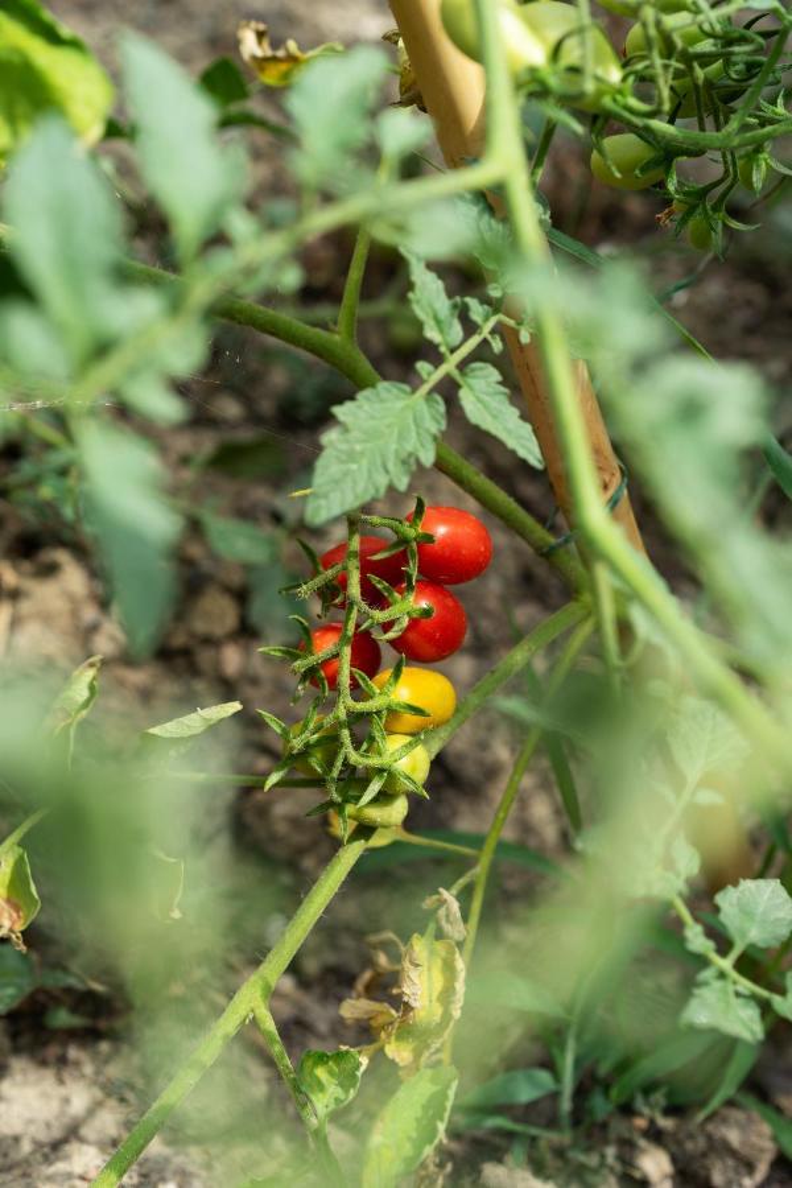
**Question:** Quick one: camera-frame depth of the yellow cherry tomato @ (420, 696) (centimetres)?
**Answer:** About 54.3 centimetres.

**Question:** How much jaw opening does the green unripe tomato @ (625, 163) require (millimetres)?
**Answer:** I'd estimate 22 millimetres.

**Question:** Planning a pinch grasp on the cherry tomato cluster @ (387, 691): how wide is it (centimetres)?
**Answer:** 5.7 centimetres or so.

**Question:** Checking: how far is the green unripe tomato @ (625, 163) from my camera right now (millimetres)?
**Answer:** The green unripe tomato @ (625, 163) sits about 521 millimetres away.

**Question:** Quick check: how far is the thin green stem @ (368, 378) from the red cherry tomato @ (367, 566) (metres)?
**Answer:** Around 0.061 metres.

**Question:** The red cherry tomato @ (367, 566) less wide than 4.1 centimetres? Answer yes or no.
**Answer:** Yes.

